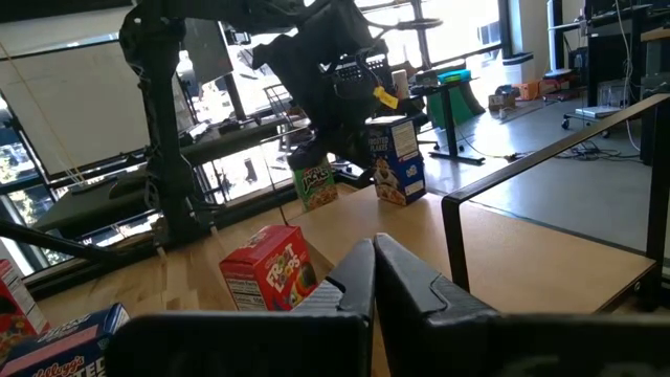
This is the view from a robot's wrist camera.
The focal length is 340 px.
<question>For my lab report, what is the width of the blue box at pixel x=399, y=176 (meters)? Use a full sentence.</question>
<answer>Side to side, the width of the blue box at pixel x=399, y=176 is about 0.073 m.</answer>
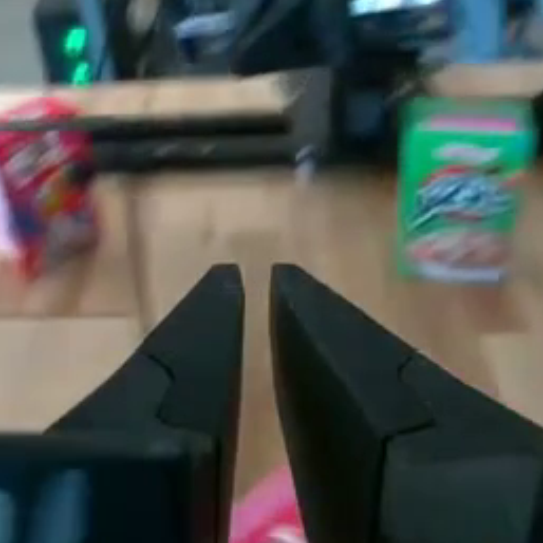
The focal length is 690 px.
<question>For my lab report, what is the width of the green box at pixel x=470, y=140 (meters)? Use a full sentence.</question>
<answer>Side to side, the width of the green box at pixel x=470, y=140 is about 0.073 m.</answer>
